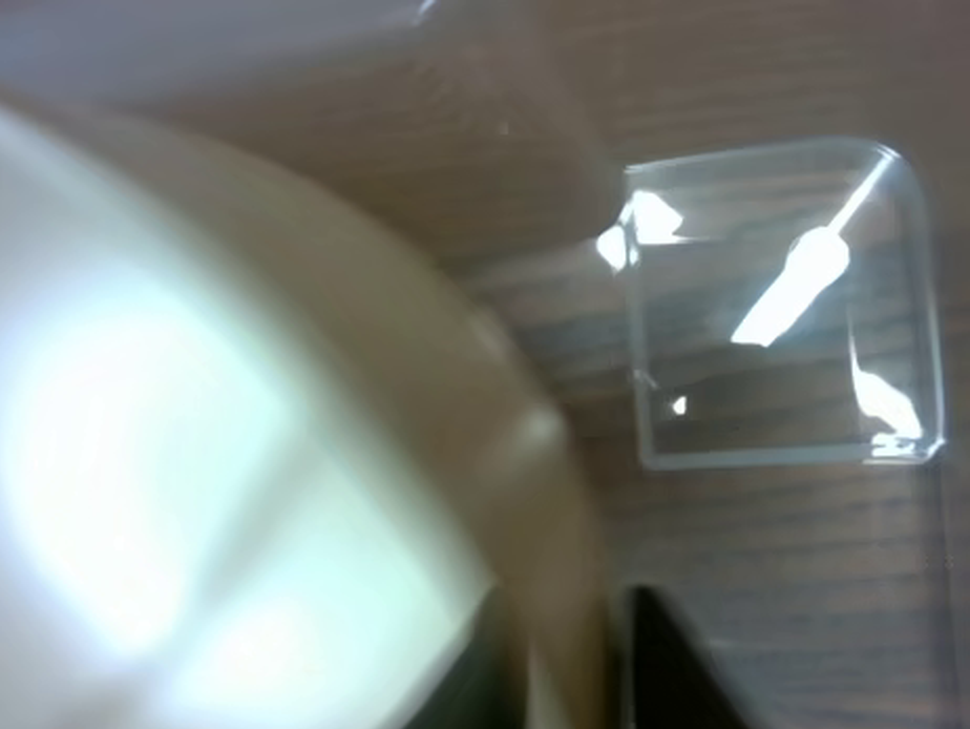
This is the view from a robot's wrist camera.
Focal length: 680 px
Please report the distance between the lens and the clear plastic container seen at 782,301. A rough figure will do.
17cm.
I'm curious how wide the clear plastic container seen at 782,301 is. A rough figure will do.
7cm.
